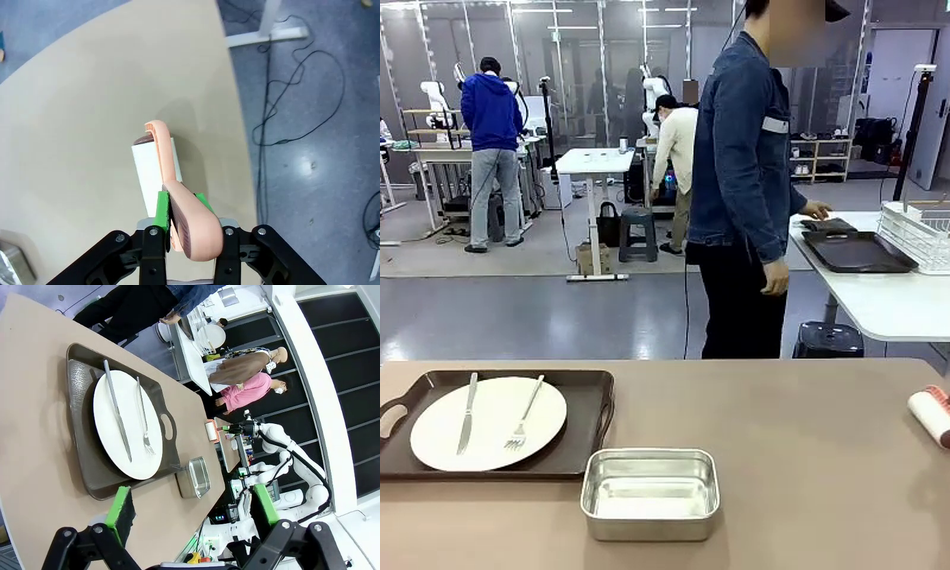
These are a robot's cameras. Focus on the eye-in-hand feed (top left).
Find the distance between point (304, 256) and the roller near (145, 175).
Straight-line distance, point (304, 256) to the roller near (145, 175): 139.3 centimeters.
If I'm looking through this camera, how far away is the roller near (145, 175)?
The roller near (145, 175) has a depth from the camera of 19.6 centimeters.
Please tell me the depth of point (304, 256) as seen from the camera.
In camera coordinates, point (304, 256) has a depth of 112.9 centimeters.
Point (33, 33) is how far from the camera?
From the lens, point (33, 33) is about 129.0 centimeters away.
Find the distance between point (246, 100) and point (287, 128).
A straight line from point (246, 100) to point (287, 128) would be 26.1 centimeters long.
